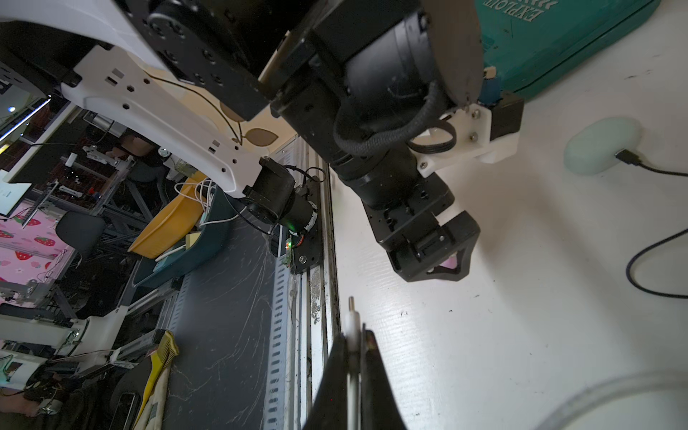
From the viewpoint of this photo, the surface at <531, 274> is 9.5 inches away.
The range offset of the surface at <337, 277> beyond the surface at <555, 282> is 5.8 inches.
Taking depth into account, the surface at <514, 304> and the surface at <616, 181> are 5.9 inches apart.
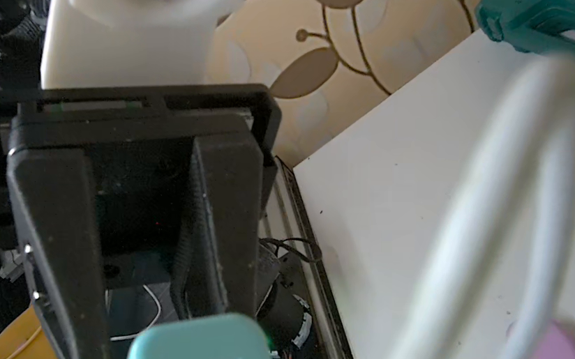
From the viewpoint of this photo, the surface at <301, 141> is 30.8 inches away.
The range offset of the surface at <372, 64> beyond the surface at <331, 293> is 7.6 inches.
Taking depth into account, the surface at <51, 204> and the surface at <331, 293> are 17.9 inches apart.
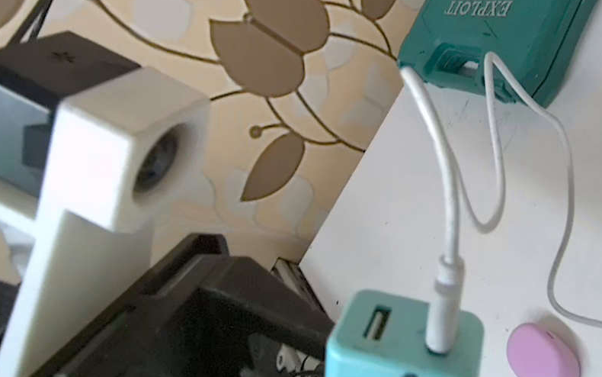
From the viewpoint of this photo, the surface at <515, 50> is 18.4 inches away.
Taking depth into account, the surface at <147, 88> and the surface at <490, 24> are 17.8 inches apart.
